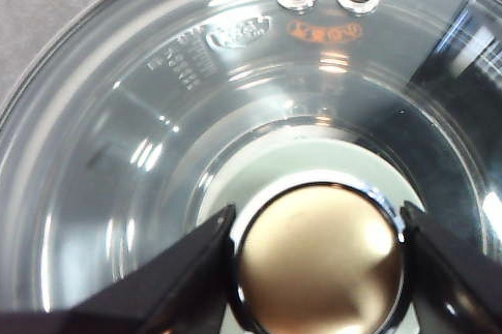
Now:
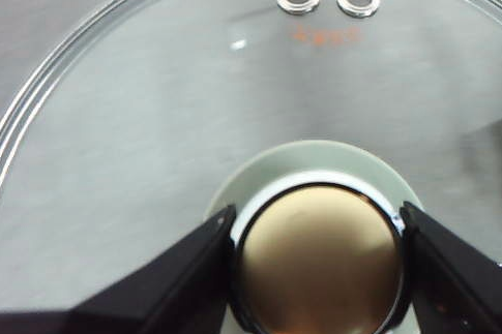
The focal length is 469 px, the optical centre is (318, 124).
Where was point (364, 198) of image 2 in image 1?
moved
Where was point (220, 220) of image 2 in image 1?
on the gripper
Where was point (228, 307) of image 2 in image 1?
on the gripper
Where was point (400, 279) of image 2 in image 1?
on the gripper
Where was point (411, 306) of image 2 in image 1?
on the gripper
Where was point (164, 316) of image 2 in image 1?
on the gripper
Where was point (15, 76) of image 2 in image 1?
out of view
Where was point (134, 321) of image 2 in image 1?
on the gripper
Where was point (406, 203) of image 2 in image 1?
on the gripper
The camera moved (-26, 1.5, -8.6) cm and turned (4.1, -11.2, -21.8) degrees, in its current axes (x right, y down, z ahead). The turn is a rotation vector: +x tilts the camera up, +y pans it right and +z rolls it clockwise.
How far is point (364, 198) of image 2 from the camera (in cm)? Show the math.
In image 1: it moved, so can't triangulate
Estimated depth ≈ 10.6 cm
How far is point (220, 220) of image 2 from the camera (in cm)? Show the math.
In image 1: it moves with the camera, so can't triangulate
Estimated depth ≈ 11.7 cm
